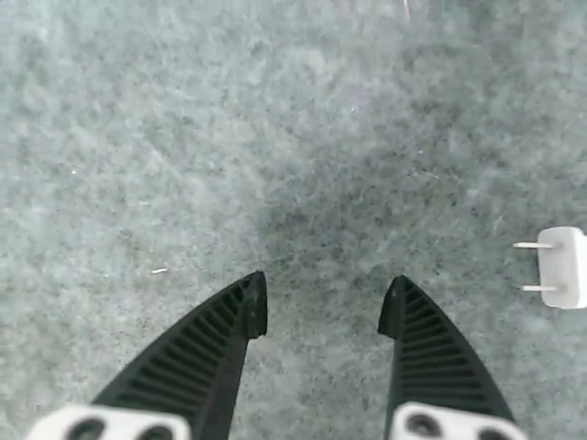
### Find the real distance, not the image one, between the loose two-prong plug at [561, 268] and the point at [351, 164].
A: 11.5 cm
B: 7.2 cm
B

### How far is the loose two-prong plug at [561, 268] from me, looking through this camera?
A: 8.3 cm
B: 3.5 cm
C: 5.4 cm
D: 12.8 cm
D

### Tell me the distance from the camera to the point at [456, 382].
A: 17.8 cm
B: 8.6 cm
B

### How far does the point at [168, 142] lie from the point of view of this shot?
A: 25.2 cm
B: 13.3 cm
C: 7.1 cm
B

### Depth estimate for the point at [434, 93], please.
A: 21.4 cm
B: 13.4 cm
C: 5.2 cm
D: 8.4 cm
B

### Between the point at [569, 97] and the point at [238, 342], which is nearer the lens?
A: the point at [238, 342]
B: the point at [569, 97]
A

